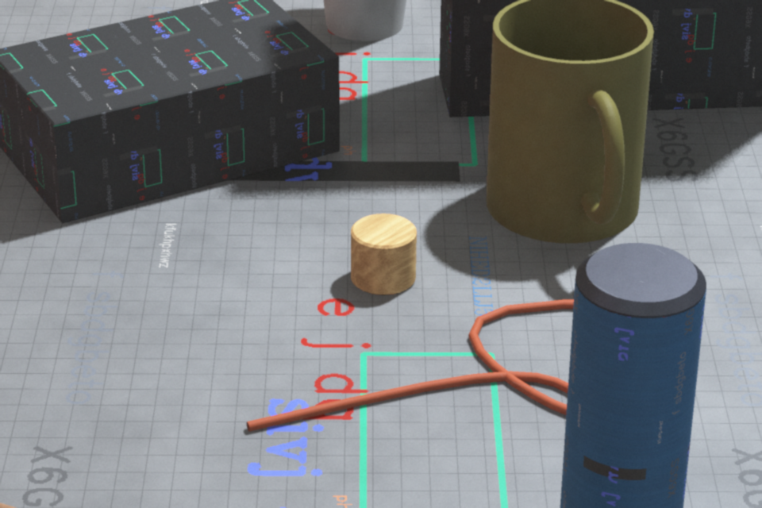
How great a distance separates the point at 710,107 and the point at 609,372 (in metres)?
0.44

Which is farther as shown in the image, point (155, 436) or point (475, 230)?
point (475, 230)

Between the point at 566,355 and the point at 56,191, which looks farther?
the point at 56,191

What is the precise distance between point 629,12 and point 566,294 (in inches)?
6.28

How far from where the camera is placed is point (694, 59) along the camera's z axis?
124.4cm

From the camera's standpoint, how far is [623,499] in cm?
88.6

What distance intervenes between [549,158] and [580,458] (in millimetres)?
257

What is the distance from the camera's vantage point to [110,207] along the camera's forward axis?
1155 mm

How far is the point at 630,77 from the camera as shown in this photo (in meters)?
1.09

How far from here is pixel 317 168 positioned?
3.931ft

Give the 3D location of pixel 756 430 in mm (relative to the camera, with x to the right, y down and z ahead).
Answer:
(176, 83, 991)

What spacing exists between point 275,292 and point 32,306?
4.89 inches

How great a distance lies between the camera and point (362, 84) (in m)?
1.29

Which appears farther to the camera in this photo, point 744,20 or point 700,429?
point 744,20

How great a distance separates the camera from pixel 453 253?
112.2 cm

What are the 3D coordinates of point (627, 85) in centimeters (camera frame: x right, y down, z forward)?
(12.7, -8.7, 109.2)

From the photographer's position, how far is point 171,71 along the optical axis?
1164 millimetres
